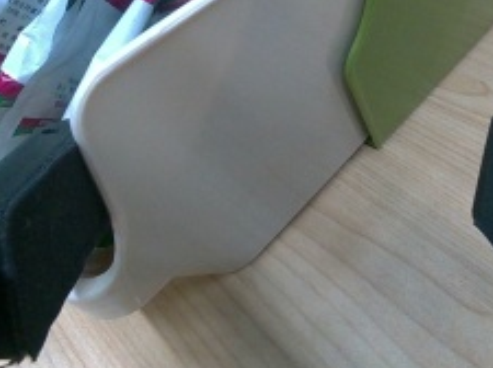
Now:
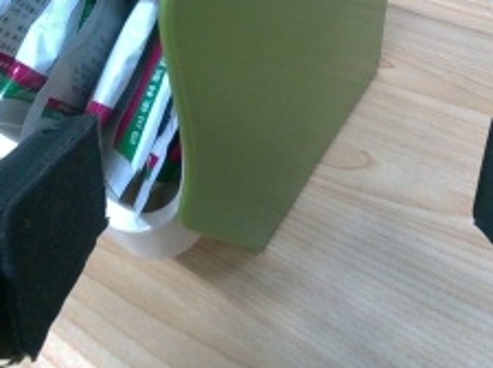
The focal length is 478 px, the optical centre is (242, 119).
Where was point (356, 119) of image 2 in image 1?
[477, 54]
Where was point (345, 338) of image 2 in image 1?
[452, 226]
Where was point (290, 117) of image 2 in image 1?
[434, 18]
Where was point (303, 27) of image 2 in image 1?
out of view
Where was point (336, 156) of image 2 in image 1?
[455, 82]
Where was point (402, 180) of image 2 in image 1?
out of view
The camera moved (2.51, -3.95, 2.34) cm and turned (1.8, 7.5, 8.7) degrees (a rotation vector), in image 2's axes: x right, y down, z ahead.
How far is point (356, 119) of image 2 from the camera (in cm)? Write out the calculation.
In image 1: (477, 54)
Lens distortion: small
Corrected for the turn = (477, 54) rotated by (-1.8, -7.5, -8.7) degrees = (392, 44)
Parallax in y = 44 - 119 = -75 px
Pixels from centre = 44 - 119 = -75 px
Depth = (focal length * move down - pixels from centre * move ahead) / parallax = (478 * (-3.95) - (-75) * 2.34) / (-75) = (-1888.1 - (-175.5)) / (-75) = -1712.6 / (-75) = 22.8 cm
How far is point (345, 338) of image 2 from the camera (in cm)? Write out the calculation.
In image 1: (452, 226)
Lens distortion: small
Corrected for the turn = (452, 226) rotated by (-1.8, -7.5, -8.7) degrees = (396, 209)
Parallax in y = 209 - 338 = -129 px
Pixels from centre = 209 - 119 = 90 px
Depth = (focal length * move down - pixels from centre * move ahead) / parallax = (478 * (-3.95) - 90 * 2.34) / (-129) = (-1888.1 - 210.6) / (-129) = -2098.7 / (-129) = 16.3 cm
